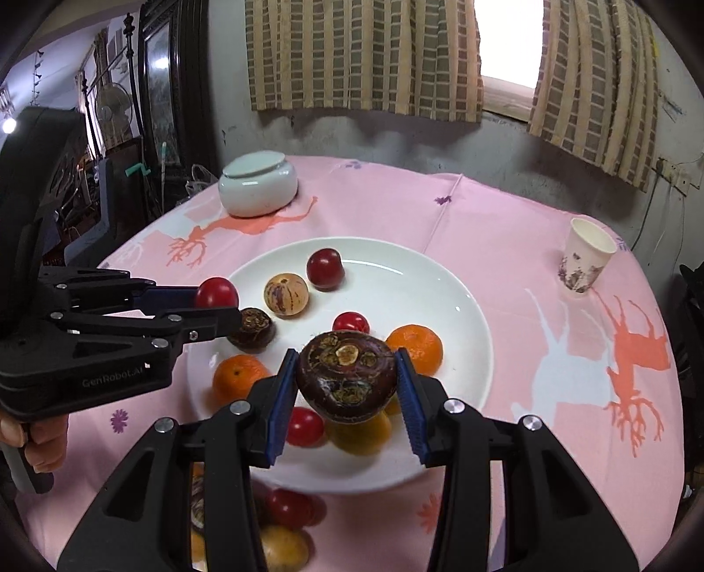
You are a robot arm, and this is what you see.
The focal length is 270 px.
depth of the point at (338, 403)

0.094 m

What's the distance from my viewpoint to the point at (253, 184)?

0.375 m

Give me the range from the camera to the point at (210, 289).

0.149 m

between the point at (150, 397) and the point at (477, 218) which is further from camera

The point at (477, 218)

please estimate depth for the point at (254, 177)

0.374 m

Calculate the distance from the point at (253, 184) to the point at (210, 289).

0.283 m

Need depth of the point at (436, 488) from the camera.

0.144 m

